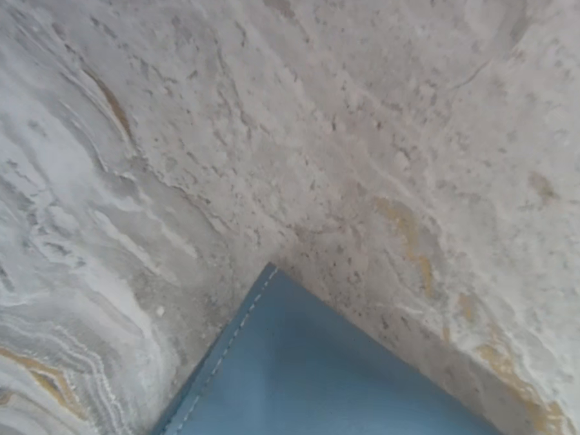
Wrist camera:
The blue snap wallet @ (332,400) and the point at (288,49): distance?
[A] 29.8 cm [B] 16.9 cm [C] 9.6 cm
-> C
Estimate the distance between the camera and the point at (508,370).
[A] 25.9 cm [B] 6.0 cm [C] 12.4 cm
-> C
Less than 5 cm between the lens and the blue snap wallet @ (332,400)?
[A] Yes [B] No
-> B
